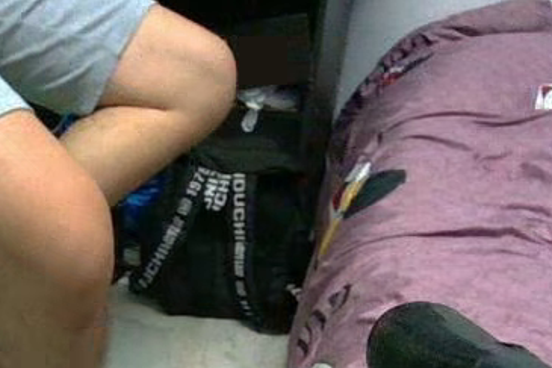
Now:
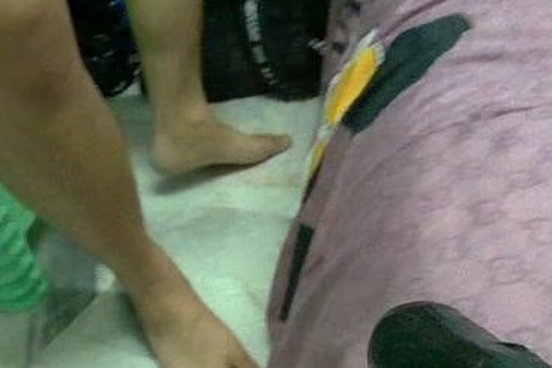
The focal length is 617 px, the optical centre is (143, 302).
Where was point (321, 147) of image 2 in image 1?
out of view
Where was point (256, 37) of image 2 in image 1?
[240, 273]
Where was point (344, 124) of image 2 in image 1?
out of view
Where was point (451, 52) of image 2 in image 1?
out of view
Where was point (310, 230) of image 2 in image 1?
out of view
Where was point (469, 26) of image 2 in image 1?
out of view
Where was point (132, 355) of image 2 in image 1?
out of view
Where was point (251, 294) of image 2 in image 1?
out of view
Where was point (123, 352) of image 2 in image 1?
out of view
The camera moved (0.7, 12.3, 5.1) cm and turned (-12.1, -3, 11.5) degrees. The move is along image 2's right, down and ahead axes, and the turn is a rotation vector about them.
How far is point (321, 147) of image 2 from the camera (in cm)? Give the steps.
In image 1: out of view, so can't triangulate
Depth ~ 49.6 cm
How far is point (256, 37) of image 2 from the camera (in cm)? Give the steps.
In image 1: (240, 273)
Lens distortion: small
Without the rotation = (240, 273) rotated by (12.1, 3, -11.5) degrees = (256, 116)
Shift in y = 116 - 37 = 79 px
Pixels from centre = 116 - 302 = -186 px
Depth = (focal length * move down - pixels from centre * move ahead) / shift = (617 * 12.3 - (-186) * 5.1) / 79 = (7589.1 - (-948.6)) / 79 = 8537.7 / 79 = 108.1 cm
